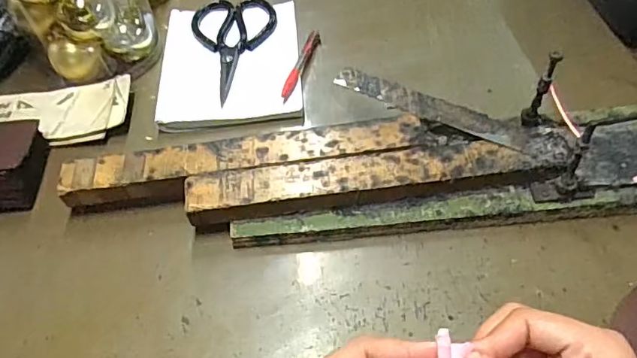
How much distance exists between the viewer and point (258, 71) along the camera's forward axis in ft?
1.84

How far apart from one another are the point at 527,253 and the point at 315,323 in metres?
0.18

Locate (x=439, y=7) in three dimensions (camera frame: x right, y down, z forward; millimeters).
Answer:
(152, -216, 638)

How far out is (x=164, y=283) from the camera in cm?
42.5

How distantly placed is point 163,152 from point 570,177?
1.137 feet

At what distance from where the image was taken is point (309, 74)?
0.56 meters

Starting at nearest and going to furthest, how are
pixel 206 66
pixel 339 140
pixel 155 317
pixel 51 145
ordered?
1. pixel 155 317
2. pixel 339 140
3. pixel 51 145
4. pixel 206 66

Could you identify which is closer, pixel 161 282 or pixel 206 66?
pixel 161 282

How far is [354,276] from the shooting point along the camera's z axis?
1.356ft

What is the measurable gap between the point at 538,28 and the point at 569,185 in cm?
26.5

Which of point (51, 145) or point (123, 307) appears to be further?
point (51, 145)

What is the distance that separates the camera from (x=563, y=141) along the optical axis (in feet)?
1.41

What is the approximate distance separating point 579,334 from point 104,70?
533mm

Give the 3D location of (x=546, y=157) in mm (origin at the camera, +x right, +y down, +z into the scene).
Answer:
(190, -18, 422)

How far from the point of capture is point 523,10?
61.6 centimetres

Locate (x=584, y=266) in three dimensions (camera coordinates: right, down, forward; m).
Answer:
(0.213, 0.070, 0.405)

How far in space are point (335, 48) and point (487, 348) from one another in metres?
0.43

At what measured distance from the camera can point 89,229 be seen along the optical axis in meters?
0.46

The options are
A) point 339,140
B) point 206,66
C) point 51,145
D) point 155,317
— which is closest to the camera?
point 155,317

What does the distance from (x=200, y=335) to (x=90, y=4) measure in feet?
1.16

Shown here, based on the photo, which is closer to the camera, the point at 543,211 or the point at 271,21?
the point at 543,211

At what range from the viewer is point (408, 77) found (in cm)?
55.9

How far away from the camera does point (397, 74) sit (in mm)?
562
